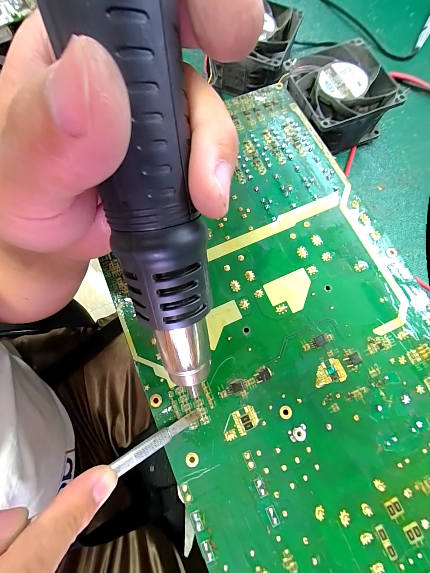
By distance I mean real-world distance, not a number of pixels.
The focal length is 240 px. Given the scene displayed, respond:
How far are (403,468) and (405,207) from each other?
210 mm

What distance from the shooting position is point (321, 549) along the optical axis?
13.1 centimetres

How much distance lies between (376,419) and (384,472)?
0.028m

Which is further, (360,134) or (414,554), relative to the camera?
(360,134)

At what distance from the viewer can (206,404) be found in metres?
0.147

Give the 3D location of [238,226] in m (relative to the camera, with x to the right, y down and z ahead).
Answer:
(0.017, -0.045, 0.176)

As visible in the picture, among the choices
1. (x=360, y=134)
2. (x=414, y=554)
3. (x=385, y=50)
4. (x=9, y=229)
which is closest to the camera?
(x=9, y=229)

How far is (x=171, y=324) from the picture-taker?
0.299 ft

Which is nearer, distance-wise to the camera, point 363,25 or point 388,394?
point 388,394

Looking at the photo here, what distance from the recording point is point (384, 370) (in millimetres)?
151

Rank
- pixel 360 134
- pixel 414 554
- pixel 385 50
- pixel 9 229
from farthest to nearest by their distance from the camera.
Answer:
pixel 385 50, pixel 360 134, pixel 414 554, pixel 9 229

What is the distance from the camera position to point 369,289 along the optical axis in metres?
0.165

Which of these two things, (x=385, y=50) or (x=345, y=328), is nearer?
(x=345, y=328)

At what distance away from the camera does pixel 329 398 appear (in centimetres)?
14.8

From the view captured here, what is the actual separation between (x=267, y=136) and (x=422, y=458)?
0.245 metres

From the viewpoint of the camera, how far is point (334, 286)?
165 mm

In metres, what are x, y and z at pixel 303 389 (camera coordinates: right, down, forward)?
(0.056, 0.065, 0.149)

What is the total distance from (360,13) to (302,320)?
39.1 centimetres

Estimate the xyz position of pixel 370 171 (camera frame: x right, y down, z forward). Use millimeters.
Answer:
(152, -112, 232)

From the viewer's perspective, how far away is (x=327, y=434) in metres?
0.143

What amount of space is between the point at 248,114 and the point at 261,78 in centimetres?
6.2

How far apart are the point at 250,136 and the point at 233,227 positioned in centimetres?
8.2

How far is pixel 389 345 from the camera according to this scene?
0.155 metres
